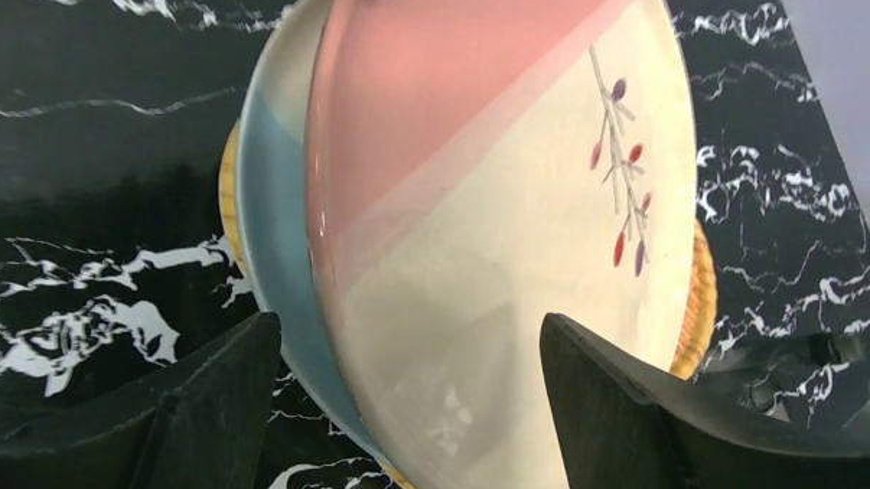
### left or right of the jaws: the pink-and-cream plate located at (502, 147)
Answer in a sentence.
To bring the tool in line with the pink-and-cream plate located at (502, 147), nudge it right.

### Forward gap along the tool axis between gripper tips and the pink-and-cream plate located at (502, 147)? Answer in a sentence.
The pink-and-cream plate located at (502, 147) lies ahead of the gripper tips, along the gripper axis, by 4.6 centimetres.

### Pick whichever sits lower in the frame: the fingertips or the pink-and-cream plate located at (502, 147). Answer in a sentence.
In the frame, the fingertips appear lower than the pink-and-cream plate located at (502, 147).

